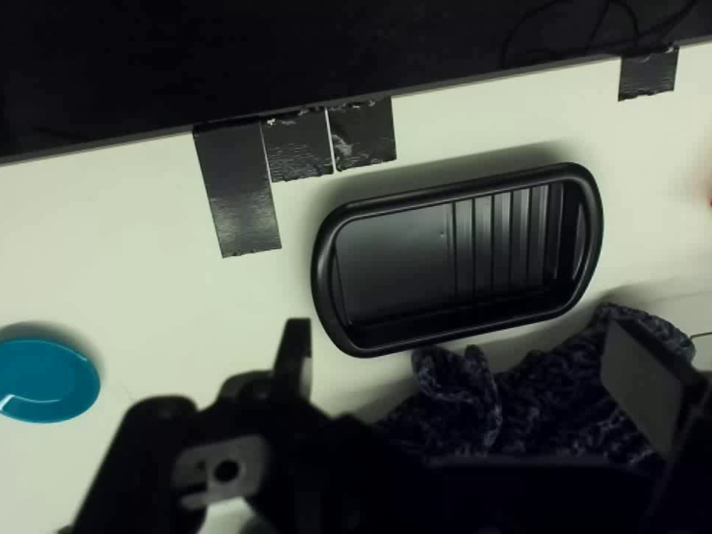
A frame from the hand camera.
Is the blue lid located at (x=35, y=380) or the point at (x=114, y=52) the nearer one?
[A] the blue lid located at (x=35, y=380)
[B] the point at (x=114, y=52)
[A]
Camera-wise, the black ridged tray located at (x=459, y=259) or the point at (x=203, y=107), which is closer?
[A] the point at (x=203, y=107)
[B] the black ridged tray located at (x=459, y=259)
[B]
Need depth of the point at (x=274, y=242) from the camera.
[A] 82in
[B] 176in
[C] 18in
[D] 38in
[C]
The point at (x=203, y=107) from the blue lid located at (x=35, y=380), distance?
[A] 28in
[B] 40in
[A]
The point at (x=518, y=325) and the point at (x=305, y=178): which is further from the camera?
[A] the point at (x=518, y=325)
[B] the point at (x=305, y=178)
[A]
